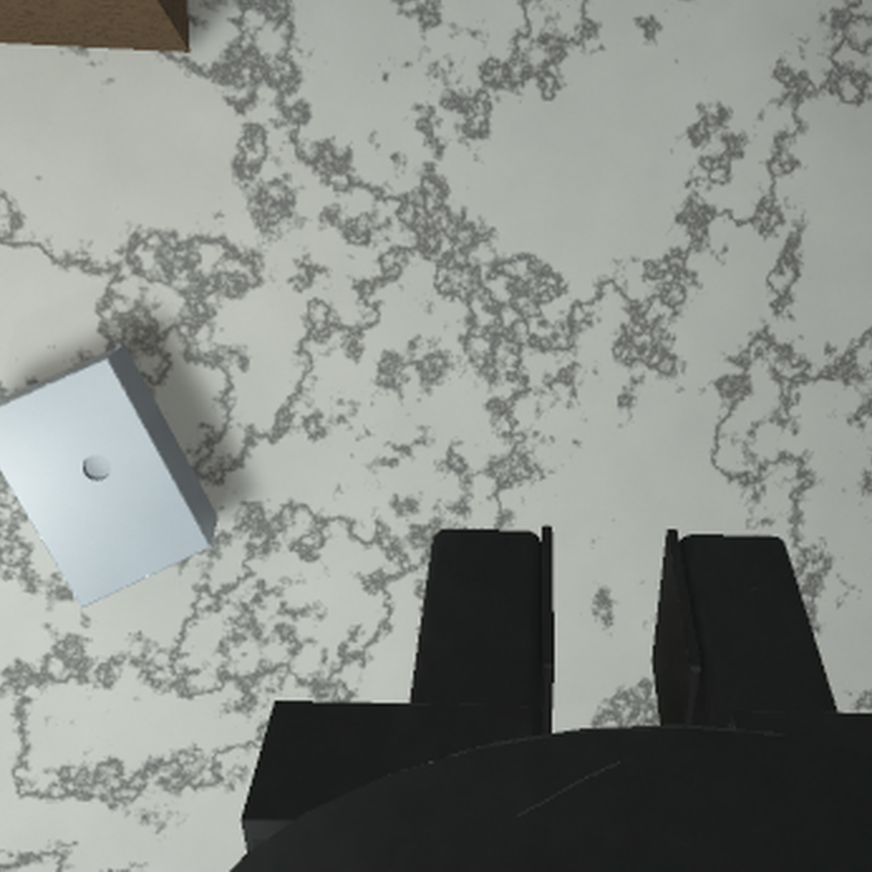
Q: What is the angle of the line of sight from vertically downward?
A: Roughly 14°
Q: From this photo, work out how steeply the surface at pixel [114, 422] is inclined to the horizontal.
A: Roughly 0°
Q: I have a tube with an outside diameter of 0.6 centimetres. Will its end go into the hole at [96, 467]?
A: Yes
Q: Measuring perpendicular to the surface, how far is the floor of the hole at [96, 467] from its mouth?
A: Roughly 0.4 centimetres
